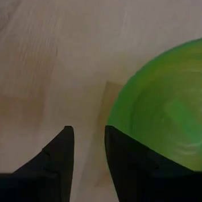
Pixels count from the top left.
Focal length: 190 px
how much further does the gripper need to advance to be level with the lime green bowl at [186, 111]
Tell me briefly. Approximately 1.6 inches.
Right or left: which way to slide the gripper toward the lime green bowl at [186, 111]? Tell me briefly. I'd say right.
